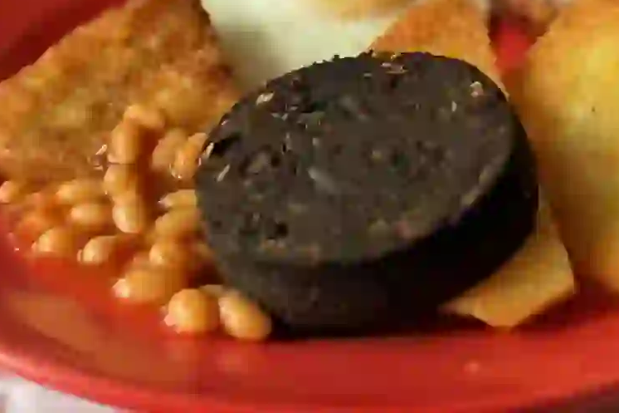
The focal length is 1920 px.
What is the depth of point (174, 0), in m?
0.541
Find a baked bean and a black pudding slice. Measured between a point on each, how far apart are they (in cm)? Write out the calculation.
Baked bean: at (148, 284), depth ≈ 45.9 cm
Black pudding slice: at (366, 190), depth ≈ 44.2 cm
Gap across the image ≈ 5.7 cm
Depth gap = 45.9 - 44.2 = 1.7 cm
Total distance = √(gap across the image² + depth gap²) = √(5.7² + 1.7²) = 5.9 cm
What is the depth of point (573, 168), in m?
0.470
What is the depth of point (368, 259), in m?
0.431
